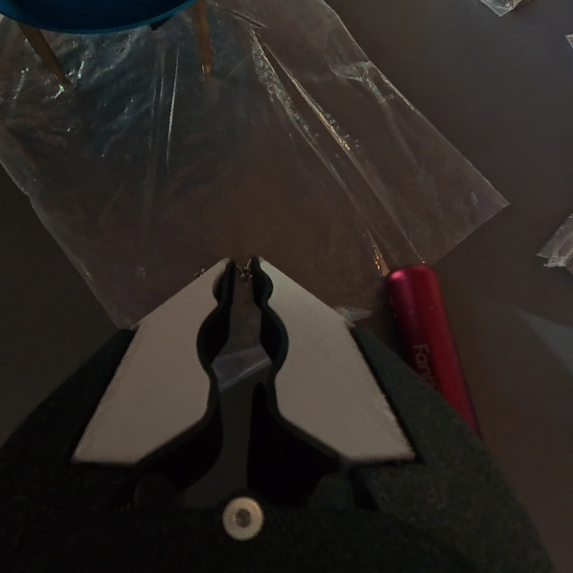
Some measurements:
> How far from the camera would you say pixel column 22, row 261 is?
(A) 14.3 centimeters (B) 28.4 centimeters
(A)
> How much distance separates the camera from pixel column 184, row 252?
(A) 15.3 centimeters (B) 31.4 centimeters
(A)
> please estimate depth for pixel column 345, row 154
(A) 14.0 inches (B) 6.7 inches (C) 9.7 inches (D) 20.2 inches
(B)
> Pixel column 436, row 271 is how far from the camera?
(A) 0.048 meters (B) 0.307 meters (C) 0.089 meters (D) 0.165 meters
(D)
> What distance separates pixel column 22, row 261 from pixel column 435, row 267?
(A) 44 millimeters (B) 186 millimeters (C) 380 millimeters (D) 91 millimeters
(B)
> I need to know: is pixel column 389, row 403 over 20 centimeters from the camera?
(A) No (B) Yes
(A)
